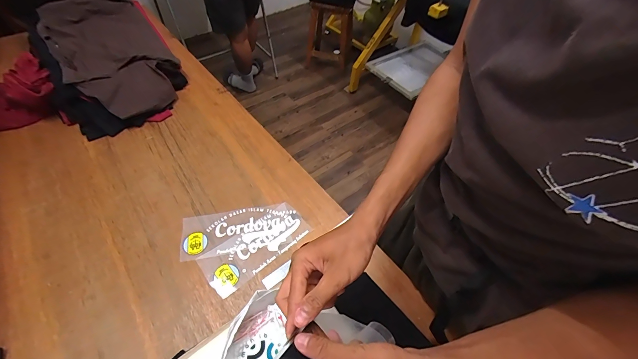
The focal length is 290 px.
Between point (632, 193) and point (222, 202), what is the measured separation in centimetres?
70.7

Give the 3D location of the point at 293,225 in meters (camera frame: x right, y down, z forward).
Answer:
(-0.063, 0.111, 0.713)

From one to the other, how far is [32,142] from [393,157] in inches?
39.79

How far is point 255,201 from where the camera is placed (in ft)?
2.461

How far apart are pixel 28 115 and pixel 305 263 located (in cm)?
101.2

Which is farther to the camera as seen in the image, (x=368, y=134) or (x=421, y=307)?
(x=368, y=134)

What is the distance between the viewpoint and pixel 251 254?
66.4 centimetres

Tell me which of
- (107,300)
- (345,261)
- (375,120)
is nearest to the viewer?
(345,261)

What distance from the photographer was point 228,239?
0.681 meters

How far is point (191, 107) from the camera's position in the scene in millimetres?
952

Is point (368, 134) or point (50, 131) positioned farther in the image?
point (368, 134)

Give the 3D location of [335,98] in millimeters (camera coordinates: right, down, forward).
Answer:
(125, -620, 2264)

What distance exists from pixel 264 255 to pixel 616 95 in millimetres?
617

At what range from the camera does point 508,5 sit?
0.810ft

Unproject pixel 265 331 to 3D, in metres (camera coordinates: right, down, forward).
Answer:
(-0.075, 0.212, 0.410)

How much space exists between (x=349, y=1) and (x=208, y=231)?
212.5 centimetres

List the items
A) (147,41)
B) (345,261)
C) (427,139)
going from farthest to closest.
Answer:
(147,41) > (427,139) > (345,261)

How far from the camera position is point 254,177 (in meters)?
0.805

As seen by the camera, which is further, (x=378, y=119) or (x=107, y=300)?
(x=378, y=119)

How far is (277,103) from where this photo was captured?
2193 millimetres

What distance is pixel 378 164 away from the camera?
1884 millimetres

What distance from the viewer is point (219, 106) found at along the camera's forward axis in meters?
0.977

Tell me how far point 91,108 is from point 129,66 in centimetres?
16.2
